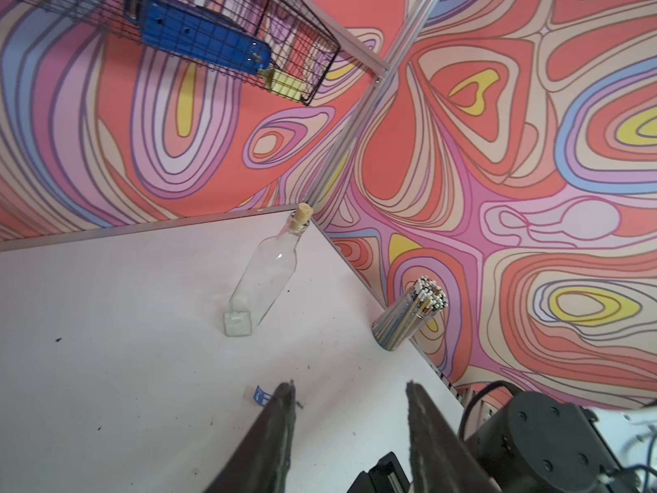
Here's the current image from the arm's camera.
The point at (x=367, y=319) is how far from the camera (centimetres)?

I'd estimate 72.3 centimetres.

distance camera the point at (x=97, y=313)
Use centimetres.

It's about 43.1 centimetres away.

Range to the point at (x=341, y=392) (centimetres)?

I'd say 54.4 centimetres.

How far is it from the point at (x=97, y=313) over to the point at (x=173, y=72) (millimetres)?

362 millimetres or so.

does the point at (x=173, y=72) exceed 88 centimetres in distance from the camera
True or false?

false

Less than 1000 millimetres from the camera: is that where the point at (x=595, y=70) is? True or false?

true

